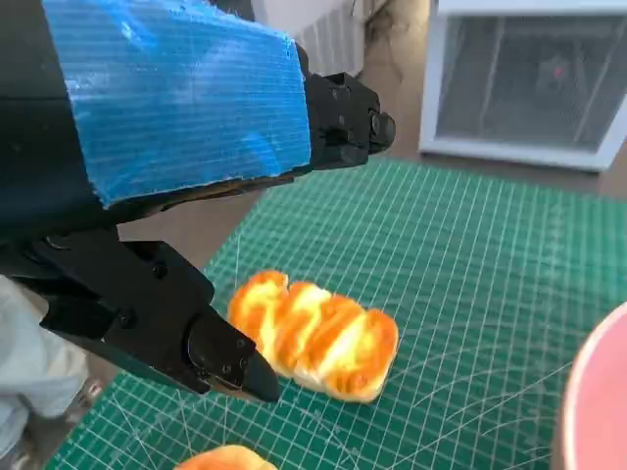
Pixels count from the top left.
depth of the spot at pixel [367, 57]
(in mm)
2081 millimetres

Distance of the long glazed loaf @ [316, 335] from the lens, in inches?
8.8 inches

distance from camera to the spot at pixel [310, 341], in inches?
8.8 inches

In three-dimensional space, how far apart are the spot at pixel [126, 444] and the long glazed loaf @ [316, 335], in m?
0.139 metres

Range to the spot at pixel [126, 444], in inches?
9.3 inches

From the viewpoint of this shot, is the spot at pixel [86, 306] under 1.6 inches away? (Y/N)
N

